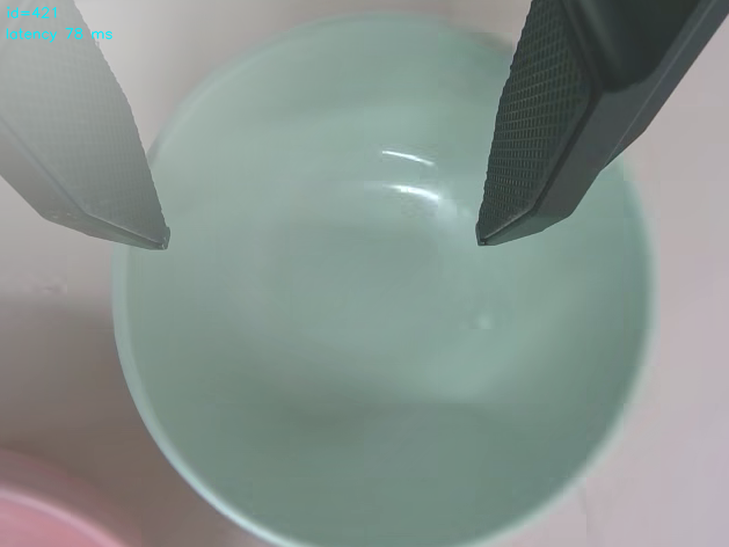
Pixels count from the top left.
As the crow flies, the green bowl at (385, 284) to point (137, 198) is 0.090 m.
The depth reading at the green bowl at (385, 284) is 0.160 m.
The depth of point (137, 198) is 0.089 m.
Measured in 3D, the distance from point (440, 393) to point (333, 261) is 0.058 m.
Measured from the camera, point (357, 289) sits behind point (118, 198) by 0.074 m.
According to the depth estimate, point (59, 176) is 0.067 m from the camera.
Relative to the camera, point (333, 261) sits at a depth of 0.155 m.
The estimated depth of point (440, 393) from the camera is 0.155 m.
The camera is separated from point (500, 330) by 0.156 m.
